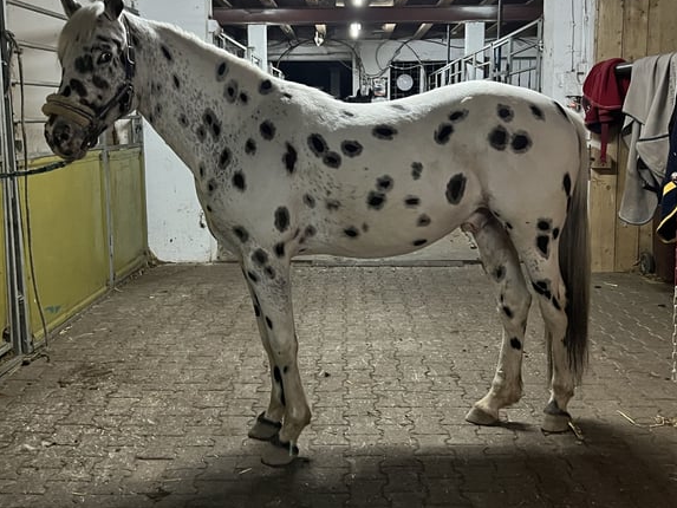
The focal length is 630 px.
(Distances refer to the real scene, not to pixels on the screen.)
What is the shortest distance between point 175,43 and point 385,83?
11.0m

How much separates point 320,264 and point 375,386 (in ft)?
9.17

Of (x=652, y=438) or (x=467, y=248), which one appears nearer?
(x=652, y=438)

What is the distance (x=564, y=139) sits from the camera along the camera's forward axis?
2.39 m

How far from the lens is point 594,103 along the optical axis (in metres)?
5.11

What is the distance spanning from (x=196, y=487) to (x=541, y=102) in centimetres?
189

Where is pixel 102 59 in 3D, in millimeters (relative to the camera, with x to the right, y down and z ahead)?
(-813, -669, 2110)

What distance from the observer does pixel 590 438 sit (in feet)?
8.40

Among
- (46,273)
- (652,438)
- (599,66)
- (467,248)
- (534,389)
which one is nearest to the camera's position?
(652,438)

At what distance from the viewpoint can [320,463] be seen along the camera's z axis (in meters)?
2.36

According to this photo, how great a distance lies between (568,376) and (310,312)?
2083 mm

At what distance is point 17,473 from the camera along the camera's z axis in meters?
2.29

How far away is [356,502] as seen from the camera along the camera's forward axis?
83.0 inches

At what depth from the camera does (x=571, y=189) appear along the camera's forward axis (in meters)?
2.45

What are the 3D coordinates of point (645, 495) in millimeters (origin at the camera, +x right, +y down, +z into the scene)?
(1019, 801, 2164)

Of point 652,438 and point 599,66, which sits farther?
point 599,66

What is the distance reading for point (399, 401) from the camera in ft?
9.57

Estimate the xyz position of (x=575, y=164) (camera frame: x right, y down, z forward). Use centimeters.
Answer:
(91, -35, 245)

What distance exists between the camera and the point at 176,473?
2.30 metres

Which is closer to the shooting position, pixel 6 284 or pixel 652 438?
pixel 652 438

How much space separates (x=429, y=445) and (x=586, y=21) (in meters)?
4.44

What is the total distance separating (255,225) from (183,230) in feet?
12.5

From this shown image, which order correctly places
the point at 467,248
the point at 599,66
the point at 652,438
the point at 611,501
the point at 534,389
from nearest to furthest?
the point at 611,501
the point at 652,438
the point at 534,389
the point at 599,66
the point at 467,248
